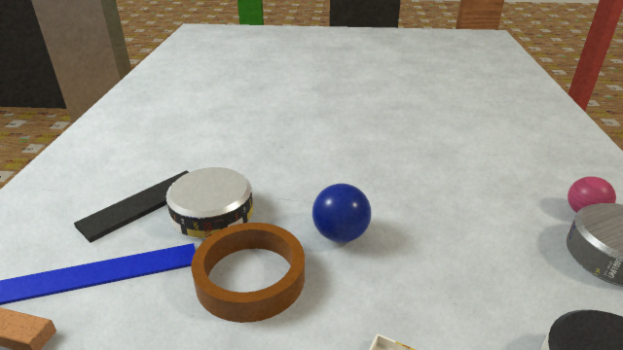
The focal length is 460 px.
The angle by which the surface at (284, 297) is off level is 90°.
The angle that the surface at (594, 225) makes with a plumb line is 90°.
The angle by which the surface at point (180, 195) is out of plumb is 90°.
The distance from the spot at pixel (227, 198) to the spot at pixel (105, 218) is 0.13 m.
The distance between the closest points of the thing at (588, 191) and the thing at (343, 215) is 0.21 m.
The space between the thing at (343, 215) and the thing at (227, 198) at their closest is 0.07 m.
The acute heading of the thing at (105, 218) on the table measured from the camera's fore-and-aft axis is 44°.
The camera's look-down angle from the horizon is 34°.
